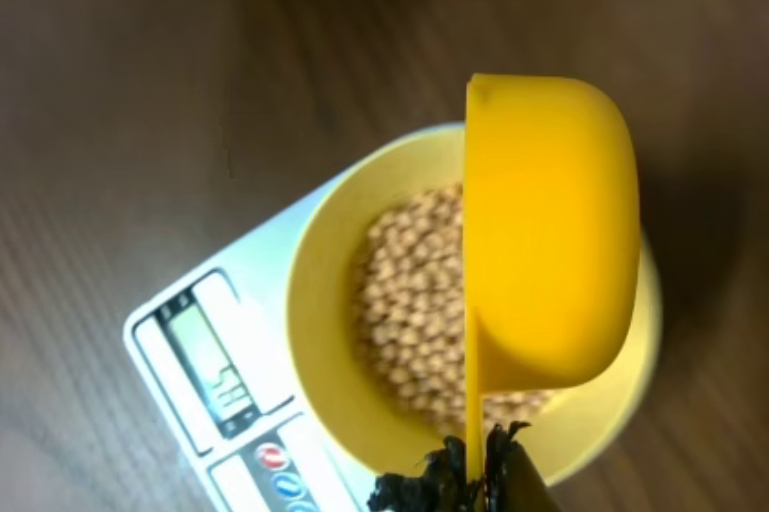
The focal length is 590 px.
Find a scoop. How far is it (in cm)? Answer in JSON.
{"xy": [549, 168], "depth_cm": 9.5}
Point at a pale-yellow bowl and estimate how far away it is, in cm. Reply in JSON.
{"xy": [383, 436], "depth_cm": 20.8}
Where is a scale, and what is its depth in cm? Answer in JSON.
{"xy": [287, 485], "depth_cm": 25.7}
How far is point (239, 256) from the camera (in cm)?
26.0
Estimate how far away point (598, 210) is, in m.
0.095
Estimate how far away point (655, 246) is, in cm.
26.7
